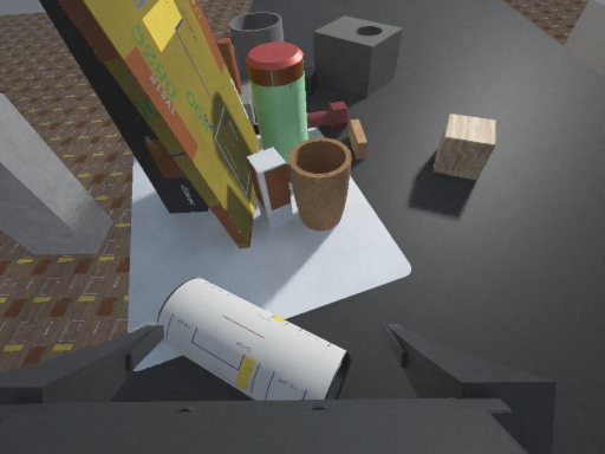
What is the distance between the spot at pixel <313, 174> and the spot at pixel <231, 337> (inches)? 5.5 in
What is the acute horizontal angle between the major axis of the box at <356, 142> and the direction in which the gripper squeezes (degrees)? 86°
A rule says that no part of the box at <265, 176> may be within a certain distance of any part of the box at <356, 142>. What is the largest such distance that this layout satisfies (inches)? 4.5 in
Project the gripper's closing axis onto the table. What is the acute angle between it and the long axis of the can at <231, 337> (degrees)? 29°
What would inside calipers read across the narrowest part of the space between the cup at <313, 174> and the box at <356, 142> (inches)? 3.0 in
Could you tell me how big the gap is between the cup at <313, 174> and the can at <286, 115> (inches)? 1.4 in
